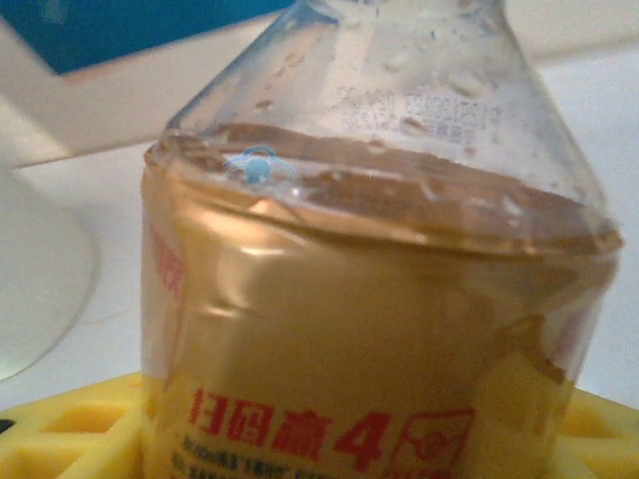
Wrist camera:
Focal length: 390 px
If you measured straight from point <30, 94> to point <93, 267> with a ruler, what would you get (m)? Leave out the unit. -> 0.273
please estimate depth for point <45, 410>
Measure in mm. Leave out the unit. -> 66
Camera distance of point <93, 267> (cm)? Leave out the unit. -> 49.0
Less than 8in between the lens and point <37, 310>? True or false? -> false
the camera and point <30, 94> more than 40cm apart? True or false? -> true
